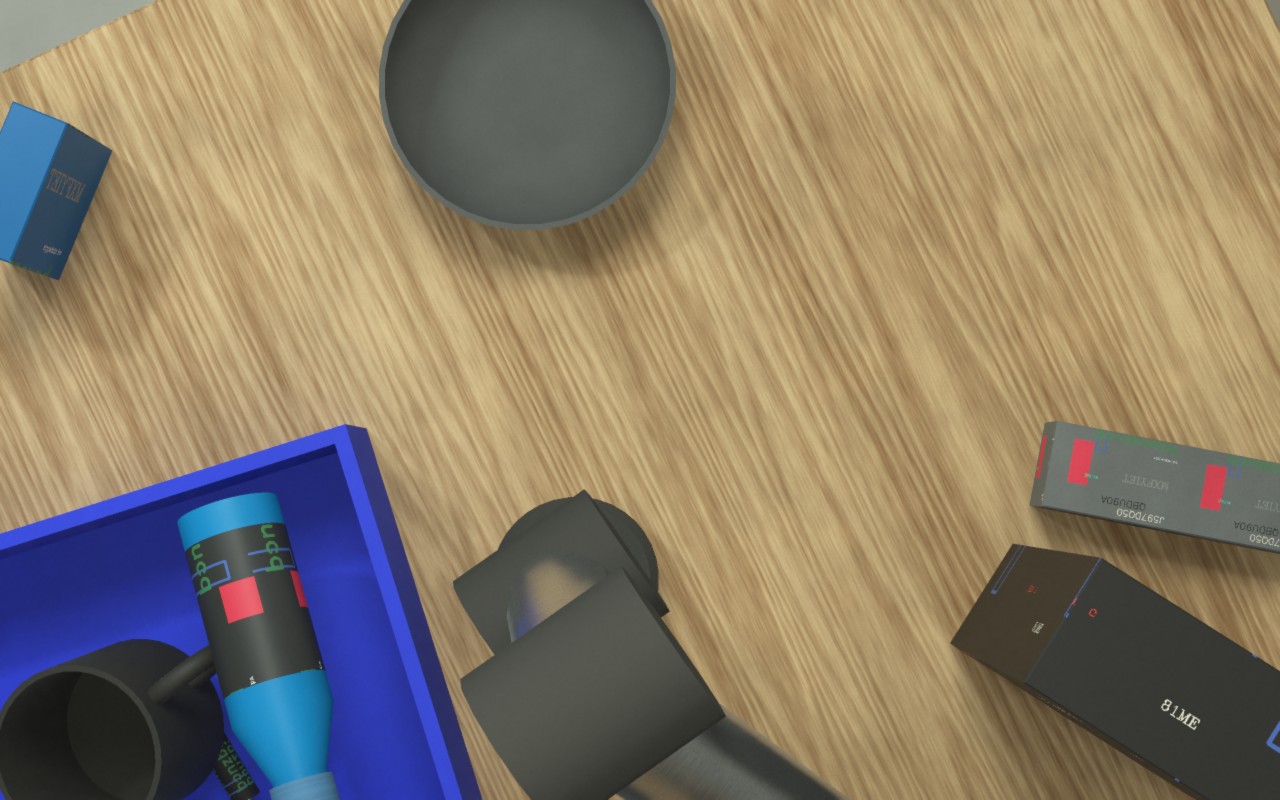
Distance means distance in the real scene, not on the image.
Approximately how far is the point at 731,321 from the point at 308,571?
0.251 m

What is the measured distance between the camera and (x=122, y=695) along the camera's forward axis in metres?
1.076

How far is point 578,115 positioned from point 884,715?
0.343 m

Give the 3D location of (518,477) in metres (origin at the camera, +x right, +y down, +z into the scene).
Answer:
(-0.062, 0.040, 1.094)

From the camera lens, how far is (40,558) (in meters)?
1.091

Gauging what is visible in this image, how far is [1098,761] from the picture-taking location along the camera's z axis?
1.085m

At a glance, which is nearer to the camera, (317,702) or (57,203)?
(317,702)

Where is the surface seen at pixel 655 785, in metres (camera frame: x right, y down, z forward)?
(0.005, 0.135, 0.752)

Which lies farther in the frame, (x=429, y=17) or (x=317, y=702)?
(x=429, y=17)

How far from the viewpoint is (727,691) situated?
1.089 metres

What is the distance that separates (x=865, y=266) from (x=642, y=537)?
18.2cm

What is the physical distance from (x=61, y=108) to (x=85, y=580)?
243 mm

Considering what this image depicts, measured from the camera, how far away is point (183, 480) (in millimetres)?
1020

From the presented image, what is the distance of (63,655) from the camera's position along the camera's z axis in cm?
108.9

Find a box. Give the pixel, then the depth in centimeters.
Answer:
(1131, 671), 86.8 centimeters

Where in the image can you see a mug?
(106, 730)

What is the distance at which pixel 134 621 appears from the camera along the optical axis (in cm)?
109.0

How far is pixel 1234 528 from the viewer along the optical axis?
3.456 ft
